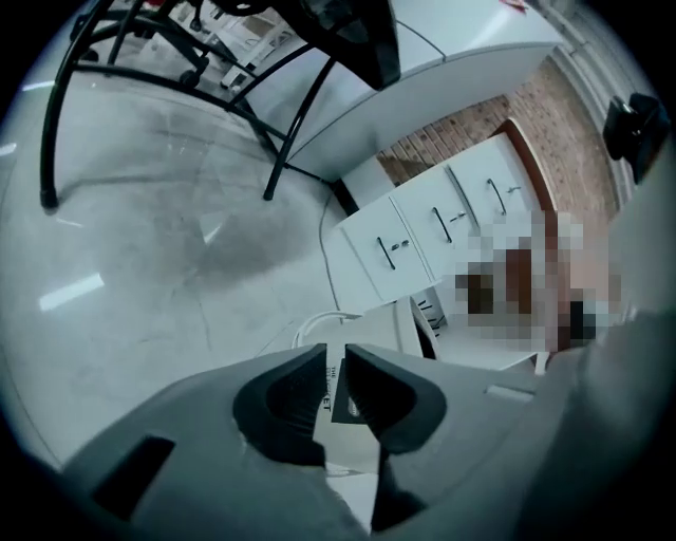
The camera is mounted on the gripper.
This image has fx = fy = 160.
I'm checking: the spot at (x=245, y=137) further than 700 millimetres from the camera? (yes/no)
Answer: No.
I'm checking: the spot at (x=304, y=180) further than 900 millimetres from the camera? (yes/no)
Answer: No.
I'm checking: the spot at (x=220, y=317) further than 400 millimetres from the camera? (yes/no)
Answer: No.
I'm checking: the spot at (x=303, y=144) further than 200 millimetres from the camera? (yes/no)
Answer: Yes.
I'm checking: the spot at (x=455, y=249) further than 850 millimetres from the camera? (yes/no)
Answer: No.
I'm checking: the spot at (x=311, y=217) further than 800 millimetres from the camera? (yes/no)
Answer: No.
